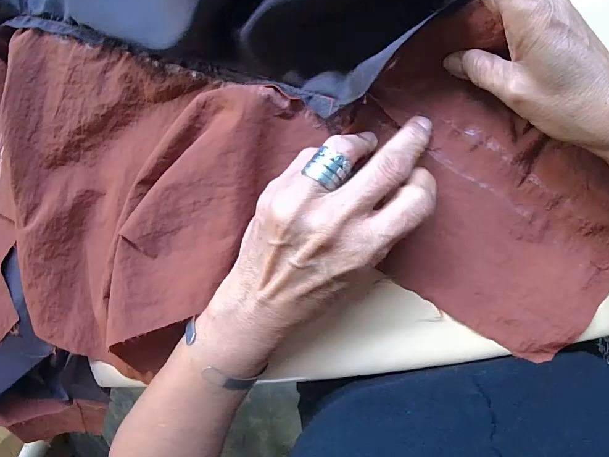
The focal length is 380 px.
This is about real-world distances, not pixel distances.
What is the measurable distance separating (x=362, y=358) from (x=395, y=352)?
2.2 centimetres

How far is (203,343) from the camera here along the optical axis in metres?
0.195

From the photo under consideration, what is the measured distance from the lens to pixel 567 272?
0.594 ft

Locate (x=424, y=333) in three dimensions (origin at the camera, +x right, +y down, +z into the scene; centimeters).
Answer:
(7.2, 6.3, 21.5)

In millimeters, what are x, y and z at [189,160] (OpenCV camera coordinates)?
(-64, -38, 200)

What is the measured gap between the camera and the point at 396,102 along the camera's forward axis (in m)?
0.199

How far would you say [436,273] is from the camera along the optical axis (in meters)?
0.205

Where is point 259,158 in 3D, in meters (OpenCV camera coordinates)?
(-0.027, -0.039, 0.213)

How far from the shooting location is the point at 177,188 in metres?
0.203

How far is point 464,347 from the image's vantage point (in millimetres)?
208

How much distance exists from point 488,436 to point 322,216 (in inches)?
5.32

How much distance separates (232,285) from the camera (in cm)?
19.7

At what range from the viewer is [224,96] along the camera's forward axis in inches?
7.96

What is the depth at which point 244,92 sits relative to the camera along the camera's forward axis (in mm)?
197
